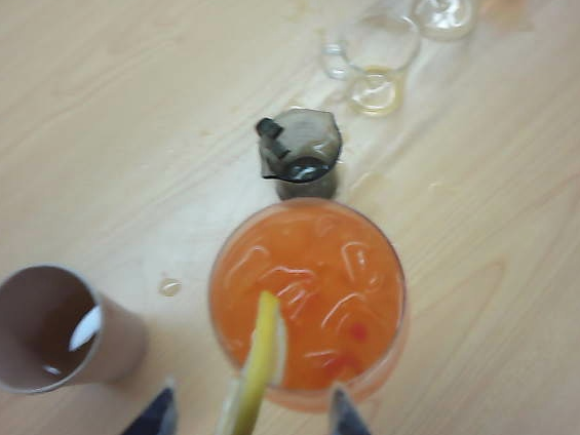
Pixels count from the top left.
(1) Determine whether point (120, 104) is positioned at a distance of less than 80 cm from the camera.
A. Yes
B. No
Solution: A. Yes
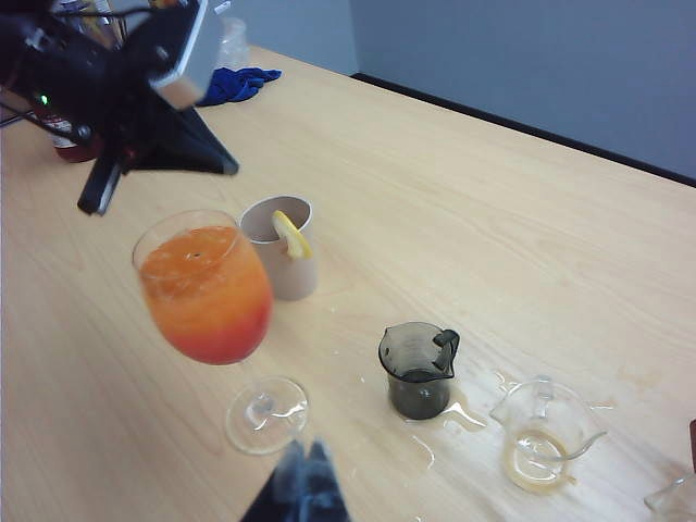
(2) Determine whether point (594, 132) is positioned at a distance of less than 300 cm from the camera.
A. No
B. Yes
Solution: B. Yes
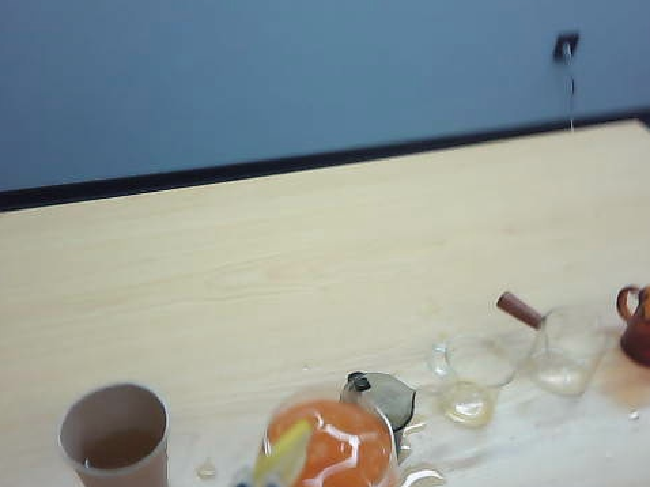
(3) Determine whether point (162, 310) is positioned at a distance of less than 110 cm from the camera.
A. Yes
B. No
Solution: A. Yes
